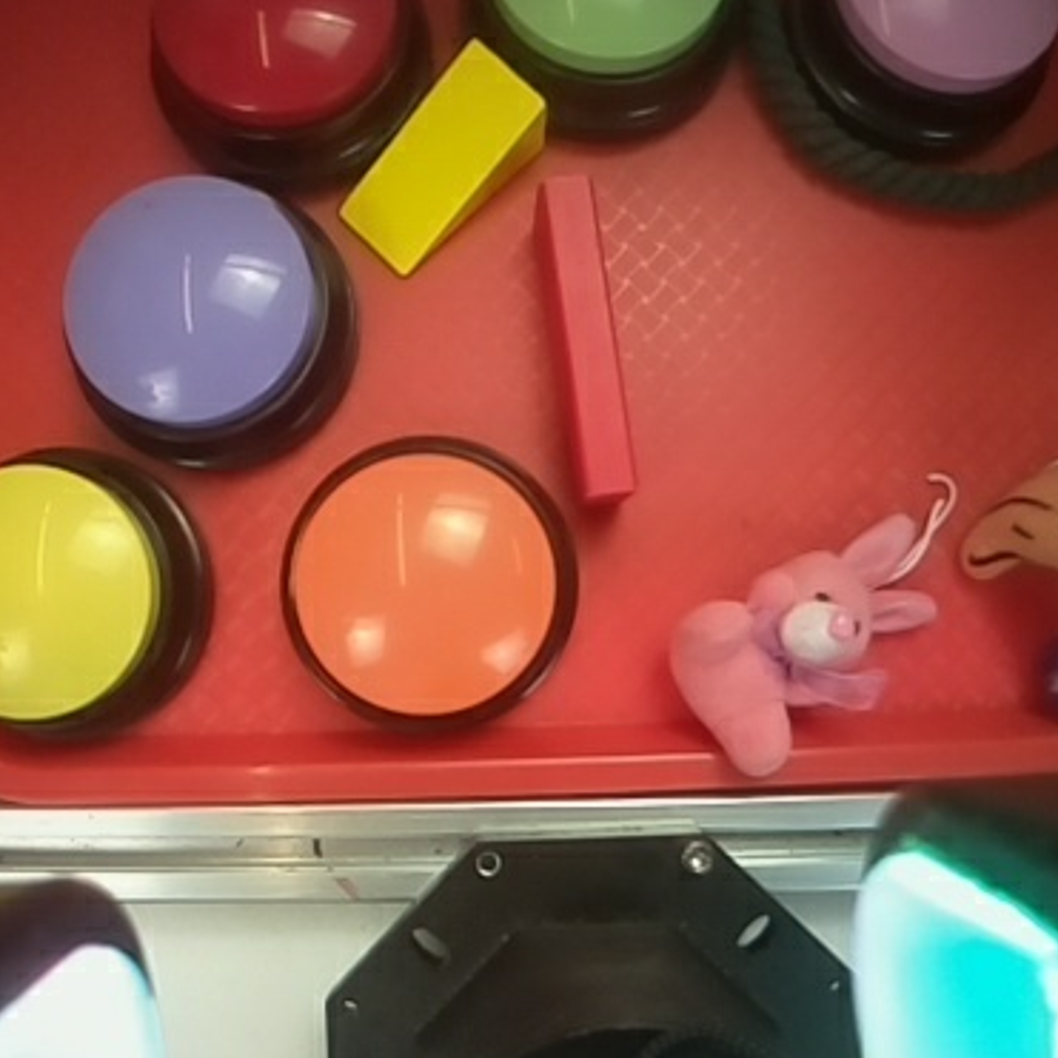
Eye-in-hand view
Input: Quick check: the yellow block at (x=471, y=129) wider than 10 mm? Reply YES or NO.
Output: YES.
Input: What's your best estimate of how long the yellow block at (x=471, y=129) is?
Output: 65 mm.
